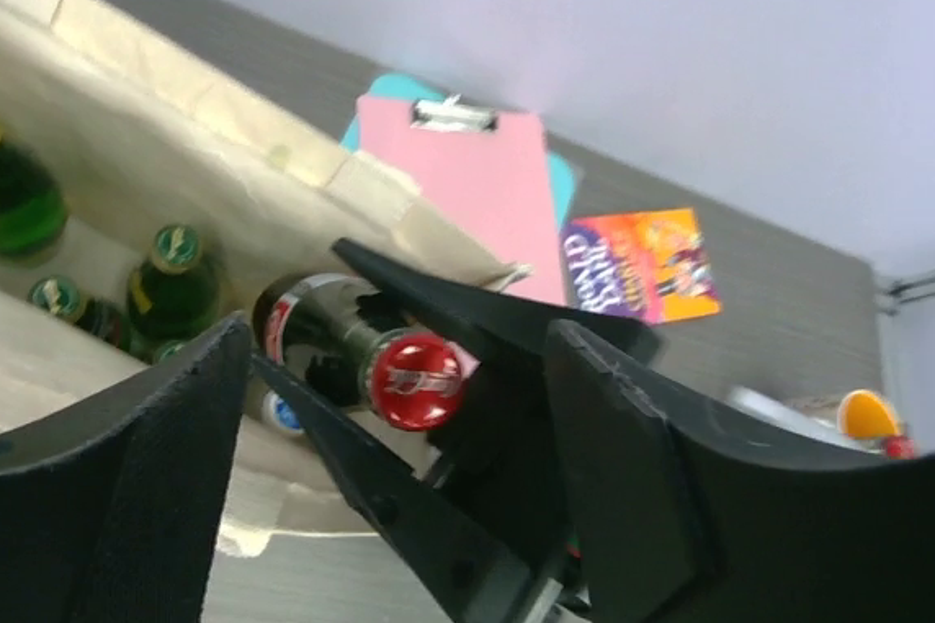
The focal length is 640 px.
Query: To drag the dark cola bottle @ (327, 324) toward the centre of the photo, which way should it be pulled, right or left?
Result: right
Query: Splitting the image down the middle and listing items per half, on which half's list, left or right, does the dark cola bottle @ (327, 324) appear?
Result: left
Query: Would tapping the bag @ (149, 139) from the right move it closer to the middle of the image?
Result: no
